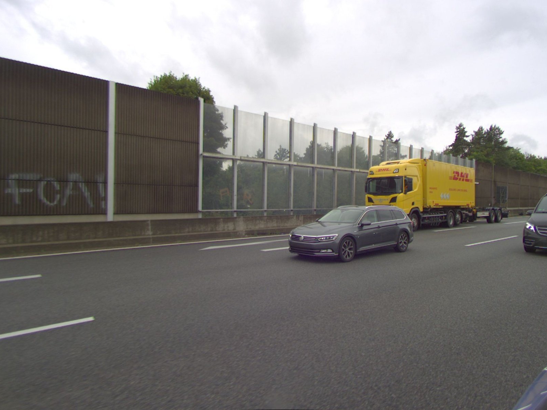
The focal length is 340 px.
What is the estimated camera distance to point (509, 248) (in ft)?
35.4

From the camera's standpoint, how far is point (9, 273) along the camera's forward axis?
7.65m

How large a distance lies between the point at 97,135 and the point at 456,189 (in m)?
20.5

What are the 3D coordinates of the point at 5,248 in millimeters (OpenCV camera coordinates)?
(-8210, 1292, 10652)

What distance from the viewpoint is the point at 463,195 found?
877 inches

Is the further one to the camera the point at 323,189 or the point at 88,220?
the point at 323,189

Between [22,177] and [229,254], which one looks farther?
[22,177]

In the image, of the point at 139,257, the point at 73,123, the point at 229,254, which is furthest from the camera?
the point at 73,123

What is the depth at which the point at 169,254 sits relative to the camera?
1047cm

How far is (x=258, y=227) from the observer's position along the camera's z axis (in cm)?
1634

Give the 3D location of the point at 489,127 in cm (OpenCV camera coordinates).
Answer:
(5006, -1718, 7698)

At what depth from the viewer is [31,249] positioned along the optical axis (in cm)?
1108

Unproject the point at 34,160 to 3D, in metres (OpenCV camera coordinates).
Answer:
(-8.55, -1.55, 12.39)

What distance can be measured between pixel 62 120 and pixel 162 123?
3841 millimetres

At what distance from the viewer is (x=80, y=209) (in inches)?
524

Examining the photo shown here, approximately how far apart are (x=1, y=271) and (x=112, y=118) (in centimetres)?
774

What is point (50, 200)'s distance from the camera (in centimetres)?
1269

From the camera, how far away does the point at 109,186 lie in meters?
13.9

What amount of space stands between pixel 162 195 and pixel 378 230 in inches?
388

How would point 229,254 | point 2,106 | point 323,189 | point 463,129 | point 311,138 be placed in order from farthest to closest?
point 463,129
point 323,189
point 311,138
point 2,106
point 229,254

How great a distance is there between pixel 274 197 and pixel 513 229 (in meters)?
35.1

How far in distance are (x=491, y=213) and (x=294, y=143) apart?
17.3m
